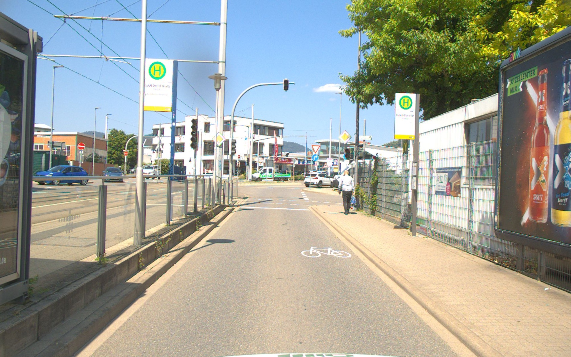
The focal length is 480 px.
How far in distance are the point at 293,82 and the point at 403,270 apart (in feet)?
66.0

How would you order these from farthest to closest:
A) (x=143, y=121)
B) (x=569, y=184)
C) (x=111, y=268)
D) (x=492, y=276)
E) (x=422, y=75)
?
1. (x=422, y=75)
2. (x=143, y=121)
3. (x=492, y=276)
4. (x=569, y=184)
5. (x=111, y=268)

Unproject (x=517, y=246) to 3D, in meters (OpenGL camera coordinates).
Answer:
(3.60, -1.06, -7.59)

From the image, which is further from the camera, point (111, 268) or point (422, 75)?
point (422, 75)

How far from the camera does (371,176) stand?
1819 cm

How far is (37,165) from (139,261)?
121 inches

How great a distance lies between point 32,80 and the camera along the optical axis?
4.18m

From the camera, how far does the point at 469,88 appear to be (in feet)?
53.0

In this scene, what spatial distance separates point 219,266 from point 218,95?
33.2ft

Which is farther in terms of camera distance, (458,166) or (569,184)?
(458,166)

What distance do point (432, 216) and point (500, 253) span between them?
120 inches

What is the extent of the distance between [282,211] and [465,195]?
11.2m

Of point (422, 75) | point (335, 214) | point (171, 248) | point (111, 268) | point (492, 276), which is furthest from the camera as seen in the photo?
point (335, 214)

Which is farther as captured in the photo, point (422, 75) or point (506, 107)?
point (422, 75)

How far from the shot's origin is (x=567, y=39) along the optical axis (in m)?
6.38

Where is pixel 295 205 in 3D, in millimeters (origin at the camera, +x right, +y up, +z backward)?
(265, -1442, -24550)

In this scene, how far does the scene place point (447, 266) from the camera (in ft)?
25.7

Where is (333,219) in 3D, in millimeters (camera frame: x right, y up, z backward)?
(1465, -1422, -16267)

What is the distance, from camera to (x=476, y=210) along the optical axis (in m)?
10.3

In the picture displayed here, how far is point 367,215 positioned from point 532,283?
11347 millimetres

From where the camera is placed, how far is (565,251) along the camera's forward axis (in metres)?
6.22

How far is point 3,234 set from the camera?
13.2 ft

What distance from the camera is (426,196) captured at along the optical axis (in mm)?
13888
